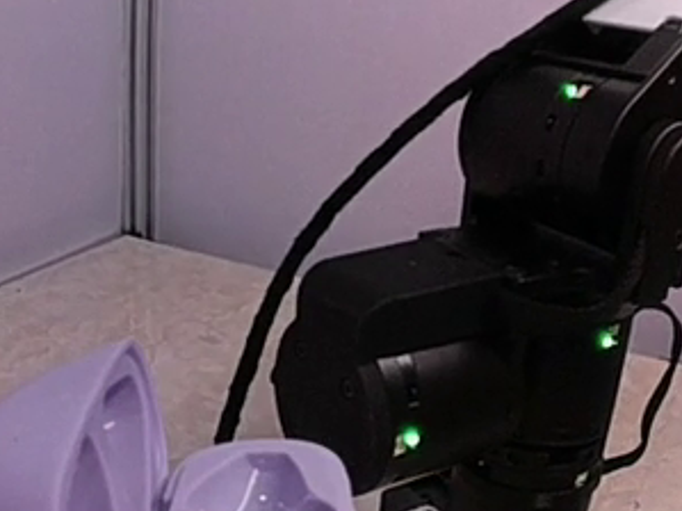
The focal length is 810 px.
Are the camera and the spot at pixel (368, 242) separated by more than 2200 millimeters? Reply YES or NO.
NO
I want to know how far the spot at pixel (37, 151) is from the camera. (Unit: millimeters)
Depth: 821 millimeters.
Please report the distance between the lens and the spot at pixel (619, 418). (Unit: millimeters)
Its depth is about 601 millimeters.
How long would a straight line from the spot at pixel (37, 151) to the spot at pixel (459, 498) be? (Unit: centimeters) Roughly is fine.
68 centimeters
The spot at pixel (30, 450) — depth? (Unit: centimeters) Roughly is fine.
6 centimeters or so.
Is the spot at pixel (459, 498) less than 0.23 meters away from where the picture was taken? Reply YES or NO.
NO
